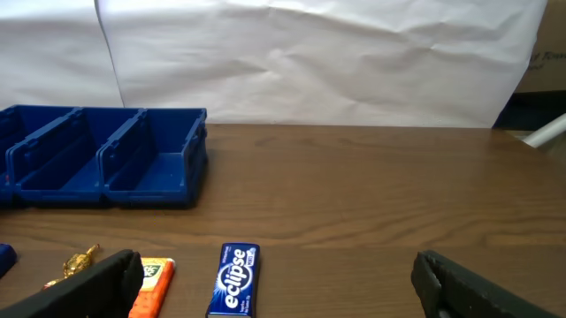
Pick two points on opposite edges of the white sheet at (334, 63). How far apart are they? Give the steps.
Physical span ~ 81.0 cm
Opposite edges: (115, 63), (527, 63)
Apparent span = 527 - 115 = 412 px
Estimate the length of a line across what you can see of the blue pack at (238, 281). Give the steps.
Physical span ~ 3.7 cm
Opposite edges: (215, 279), (257, 283)
Apparent span = sqrt((257 - 215)**2 + (283 - 279)**2) = 42 px
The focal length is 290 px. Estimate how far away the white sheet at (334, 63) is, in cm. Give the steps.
Depth = focal length * physical span / apparent span = 290 * 81.0 / 412 = 57.0 cm
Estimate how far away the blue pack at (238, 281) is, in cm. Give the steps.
Depth = focal length * physical span / apparent span = 290 * 3.7 / 42 = 25.5 cm
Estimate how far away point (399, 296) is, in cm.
27.7
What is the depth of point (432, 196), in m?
0.42
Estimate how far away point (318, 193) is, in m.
0.42
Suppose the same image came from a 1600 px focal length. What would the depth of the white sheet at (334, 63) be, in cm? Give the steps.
Depth = focal length * physical span / apparent span = 1600 * 81.0 / 412 = 314.6 cm
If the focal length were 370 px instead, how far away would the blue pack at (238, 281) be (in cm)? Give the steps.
Depth = focal length * physical span / apparent span = 370 * 3.7 / 42 = 32.6 cm
